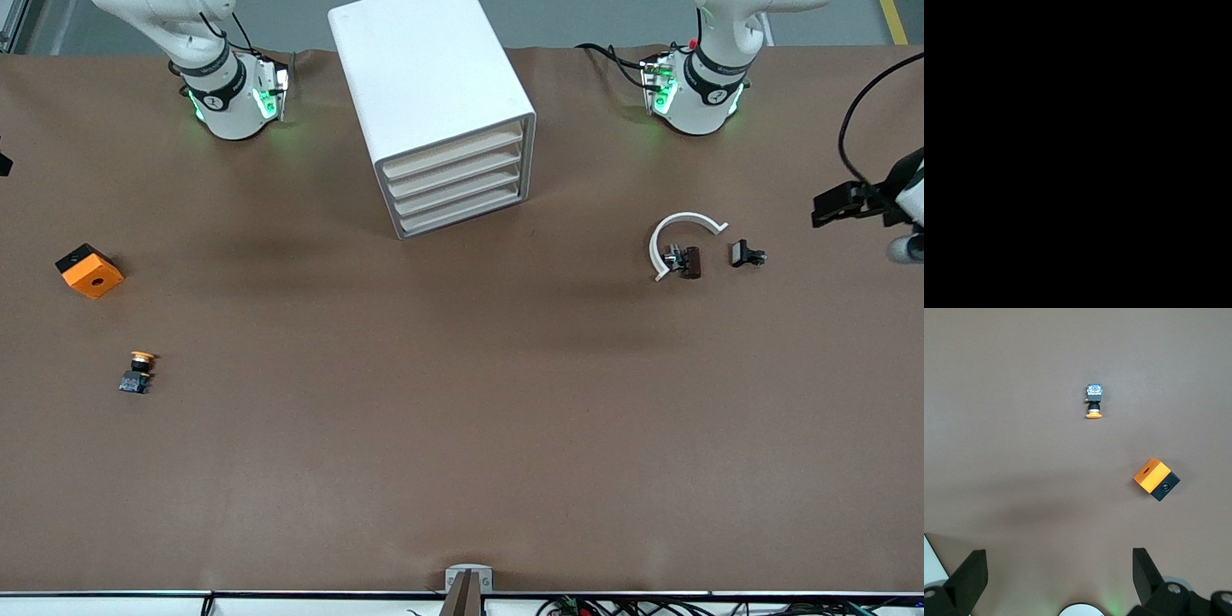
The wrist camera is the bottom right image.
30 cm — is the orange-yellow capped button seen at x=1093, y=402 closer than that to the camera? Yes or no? no
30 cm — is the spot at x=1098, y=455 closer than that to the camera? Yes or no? no
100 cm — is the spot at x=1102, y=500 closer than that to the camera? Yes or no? yes
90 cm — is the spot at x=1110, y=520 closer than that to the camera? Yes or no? yes
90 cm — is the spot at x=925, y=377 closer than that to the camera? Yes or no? yes
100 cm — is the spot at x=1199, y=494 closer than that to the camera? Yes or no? yes
